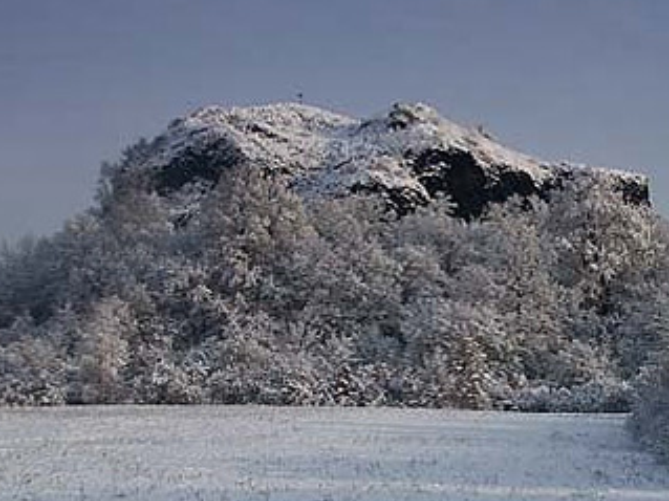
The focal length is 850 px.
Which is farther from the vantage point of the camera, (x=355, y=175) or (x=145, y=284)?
(x=355, y=175)

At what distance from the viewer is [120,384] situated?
47.7 m

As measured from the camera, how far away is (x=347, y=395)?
48.8 metres

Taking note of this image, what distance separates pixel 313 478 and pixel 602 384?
111 feet

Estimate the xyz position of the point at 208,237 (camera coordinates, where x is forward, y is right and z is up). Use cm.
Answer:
(5787, -818, 75)

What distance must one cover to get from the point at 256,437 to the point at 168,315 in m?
26.1

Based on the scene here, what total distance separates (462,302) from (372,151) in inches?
1076

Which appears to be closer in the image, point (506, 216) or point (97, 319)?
point (97, 319)

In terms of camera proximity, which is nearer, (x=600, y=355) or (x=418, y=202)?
(x=600, y=355)

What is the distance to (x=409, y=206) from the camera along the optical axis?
71.0 meters

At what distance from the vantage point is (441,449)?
26.2 meters

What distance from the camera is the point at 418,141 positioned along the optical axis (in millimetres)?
78437

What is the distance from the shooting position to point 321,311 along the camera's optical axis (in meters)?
55.2

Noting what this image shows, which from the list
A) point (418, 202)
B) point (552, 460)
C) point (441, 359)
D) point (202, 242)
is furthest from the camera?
point (418, 202)

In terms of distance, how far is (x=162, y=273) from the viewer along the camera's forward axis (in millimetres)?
54789

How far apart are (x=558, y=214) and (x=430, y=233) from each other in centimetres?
1117

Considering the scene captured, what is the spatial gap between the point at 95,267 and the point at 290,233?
12.7 m

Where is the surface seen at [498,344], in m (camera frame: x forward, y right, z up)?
(52.00, 10.22, -5.86)

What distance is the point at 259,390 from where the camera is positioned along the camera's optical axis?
48.0 metres

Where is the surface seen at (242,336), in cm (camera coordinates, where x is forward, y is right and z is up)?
(5075, -536, -510)

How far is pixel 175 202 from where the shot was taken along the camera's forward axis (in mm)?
75218

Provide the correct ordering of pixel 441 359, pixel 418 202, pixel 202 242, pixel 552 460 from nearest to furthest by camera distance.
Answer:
pixel 552 460 < pixel 441 359 < pixel 202 242 < pixel 418 202

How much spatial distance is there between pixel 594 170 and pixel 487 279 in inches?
879
